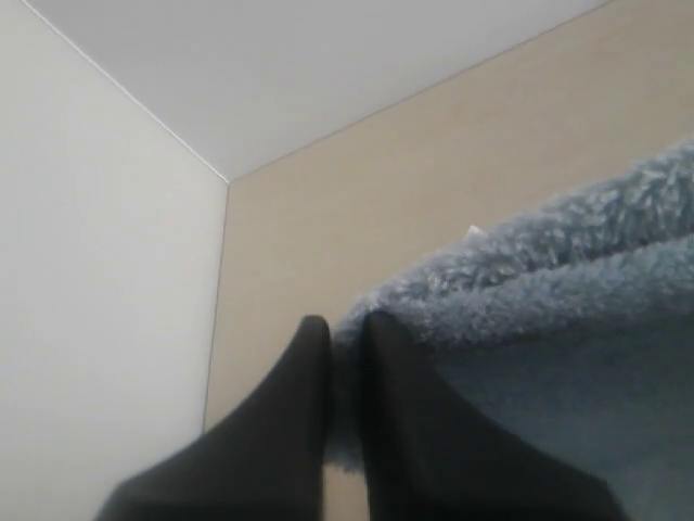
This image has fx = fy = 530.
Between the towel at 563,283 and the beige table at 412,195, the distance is fifty-five centimetres.
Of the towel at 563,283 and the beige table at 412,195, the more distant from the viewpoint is the beige table.
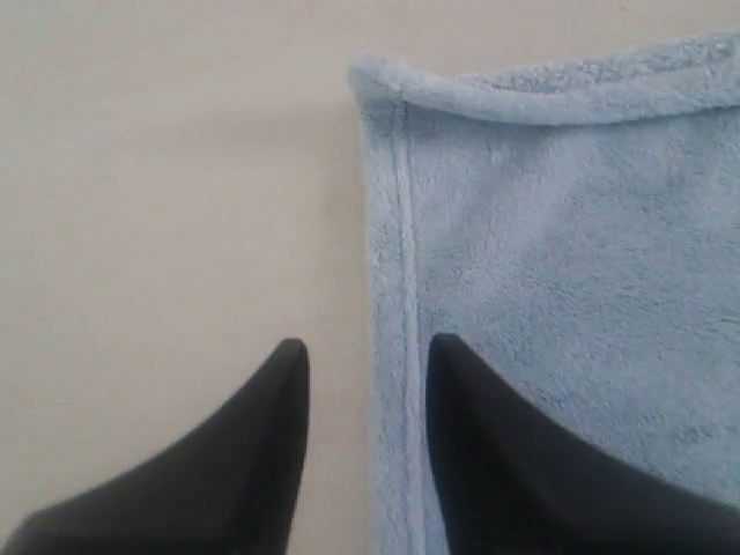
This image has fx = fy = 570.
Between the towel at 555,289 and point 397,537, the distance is twelve centimetres.
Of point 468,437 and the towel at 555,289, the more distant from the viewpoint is the towel at 555,289.
